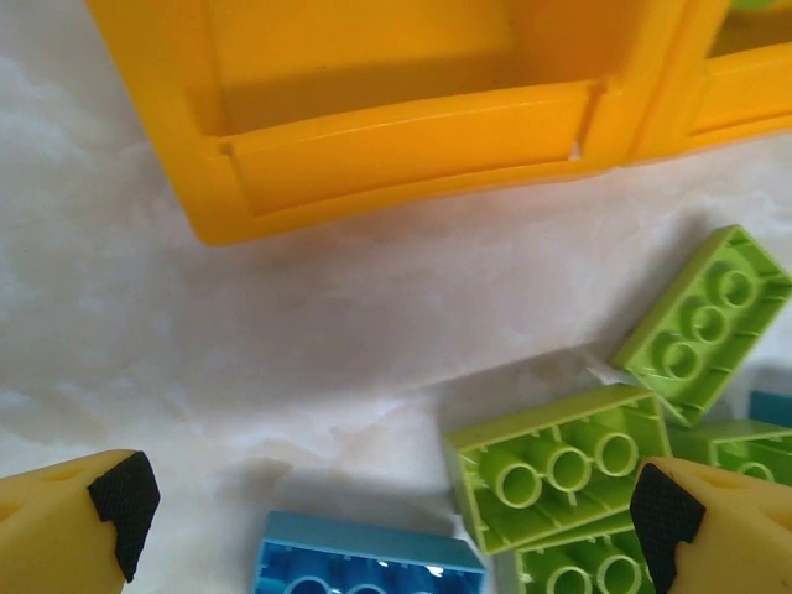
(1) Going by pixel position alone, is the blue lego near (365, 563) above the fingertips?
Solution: No.
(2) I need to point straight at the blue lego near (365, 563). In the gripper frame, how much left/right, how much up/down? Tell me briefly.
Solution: Shift 0.3 in to the left and 2.2 in down.
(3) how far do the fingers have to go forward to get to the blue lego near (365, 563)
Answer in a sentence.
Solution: Only counting the approach direction, the blue lego near (365, 563) is forward of the fingertip plane by 0.9 in.
